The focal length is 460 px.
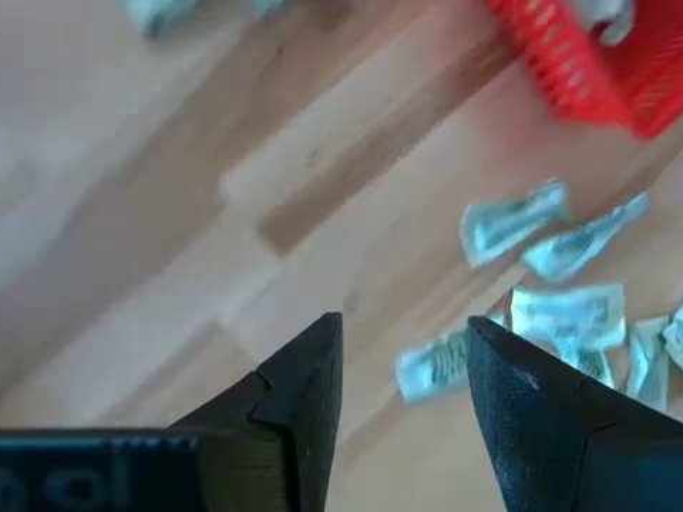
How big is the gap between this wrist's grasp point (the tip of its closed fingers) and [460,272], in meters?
0.125

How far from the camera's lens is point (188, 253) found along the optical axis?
208 millimetres

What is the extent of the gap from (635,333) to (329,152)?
7.47 inches

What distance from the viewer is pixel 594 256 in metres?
0.235

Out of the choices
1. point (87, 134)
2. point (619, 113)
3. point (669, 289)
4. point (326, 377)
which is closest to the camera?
point (326, 377)

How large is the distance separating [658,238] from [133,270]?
0.266m

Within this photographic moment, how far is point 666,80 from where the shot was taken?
0.192m

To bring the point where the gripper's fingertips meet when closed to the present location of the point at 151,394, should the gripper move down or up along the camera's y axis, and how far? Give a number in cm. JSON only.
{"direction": "down", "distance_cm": 4.3}

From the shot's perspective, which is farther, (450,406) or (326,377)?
(450,406)

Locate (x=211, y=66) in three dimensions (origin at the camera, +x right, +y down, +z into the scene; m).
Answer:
(-0.055, -0.081, 0.201)

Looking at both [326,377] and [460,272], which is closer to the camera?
[326,377]

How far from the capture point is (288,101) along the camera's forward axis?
0.678ft

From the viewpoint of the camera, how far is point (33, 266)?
199 millimetres

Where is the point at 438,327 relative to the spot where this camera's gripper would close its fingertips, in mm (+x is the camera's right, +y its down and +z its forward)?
(32, 16, 119)

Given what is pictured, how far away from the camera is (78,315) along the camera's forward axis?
20.4 cm

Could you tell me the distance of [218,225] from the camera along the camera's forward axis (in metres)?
0.208

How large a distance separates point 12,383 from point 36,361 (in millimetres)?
13

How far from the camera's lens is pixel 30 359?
20.3 centimetres

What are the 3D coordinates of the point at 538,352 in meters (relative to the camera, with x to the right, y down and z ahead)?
(0.037, 0.018, 0.083)

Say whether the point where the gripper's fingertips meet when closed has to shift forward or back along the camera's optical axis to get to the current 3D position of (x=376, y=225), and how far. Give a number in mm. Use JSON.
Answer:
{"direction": "forward", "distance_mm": 109}

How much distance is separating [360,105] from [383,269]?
7.7 cm

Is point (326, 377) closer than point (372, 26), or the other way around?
point (326, 377)

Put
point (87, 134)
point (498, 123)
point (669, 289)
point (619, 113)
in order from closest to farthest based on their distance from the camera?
1. point (619, 113)
2. point (87, 134)
3. point (498, 123)
4. point (669, 289)

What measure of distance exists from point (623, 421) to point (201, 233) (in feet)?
0.598

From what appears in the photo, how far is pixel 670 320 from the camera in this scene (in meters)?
0.243

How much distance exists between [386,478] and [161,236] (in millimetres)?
161

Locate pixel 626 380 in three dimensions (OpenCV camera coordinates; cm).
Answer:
(15.9, 6.9, 24.5)
